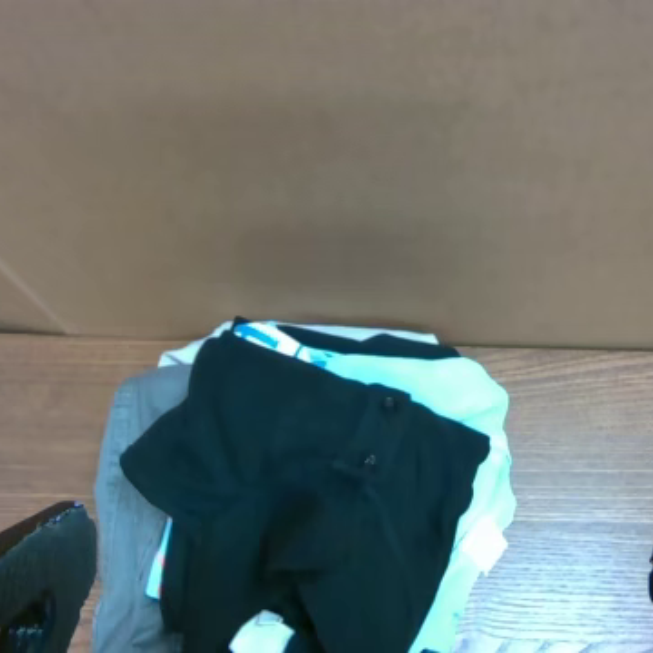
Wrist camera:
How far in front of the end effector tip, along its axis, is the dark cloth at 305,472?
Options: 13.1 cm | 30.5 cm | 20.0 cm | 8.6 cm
20.0 cm
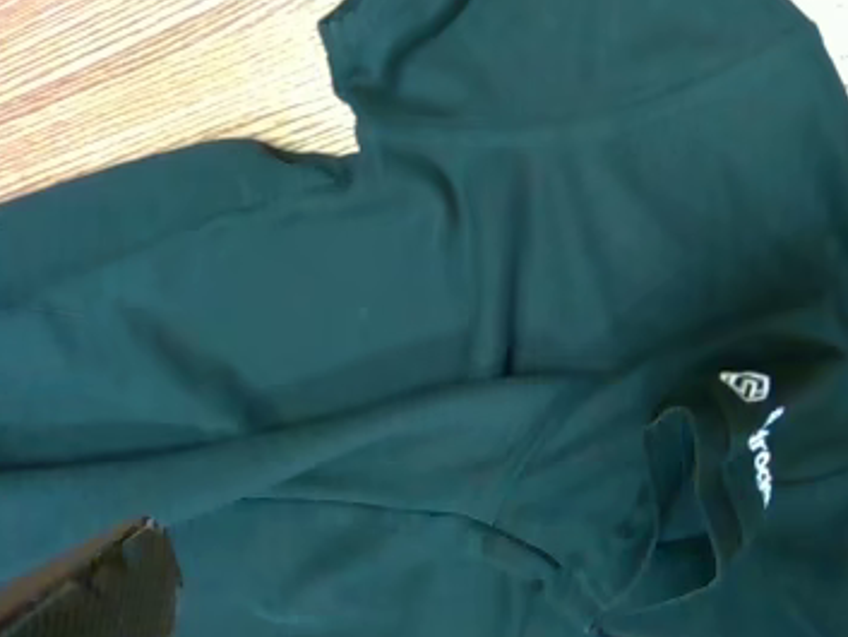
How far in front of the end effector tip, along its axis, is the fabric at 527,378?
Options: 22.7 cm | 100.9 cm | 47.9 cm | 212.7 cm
22.7 cm
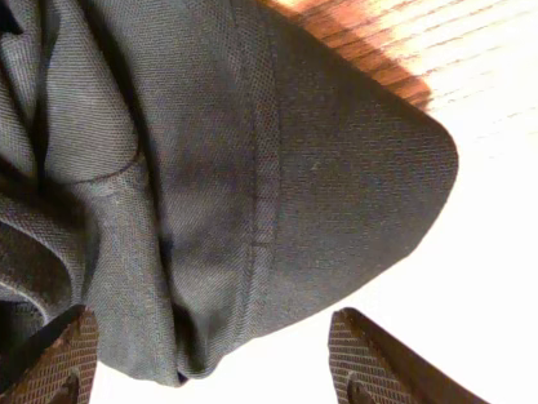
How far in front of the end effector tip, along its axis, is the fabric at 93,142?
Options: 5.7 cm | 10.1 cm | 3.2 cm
5.7 cm
